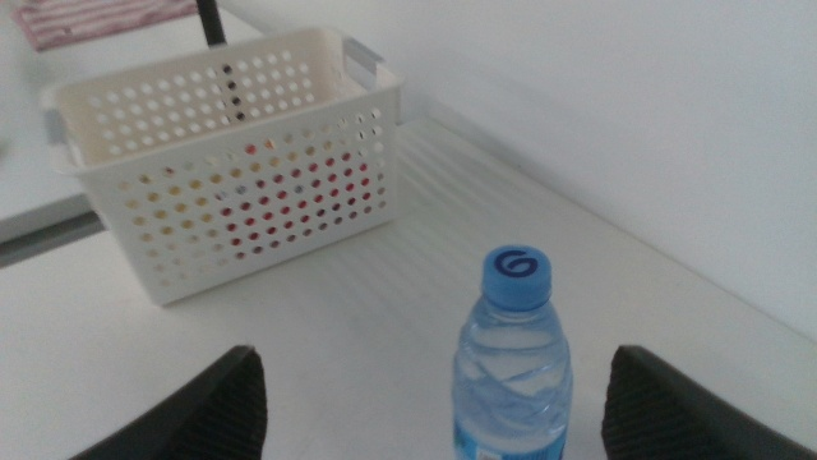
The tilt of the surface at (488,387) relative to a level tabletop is 76°.
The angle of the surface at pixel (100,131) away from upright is 1°.
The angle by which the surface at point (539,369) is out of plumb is 13°.
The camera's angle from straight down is 53°.
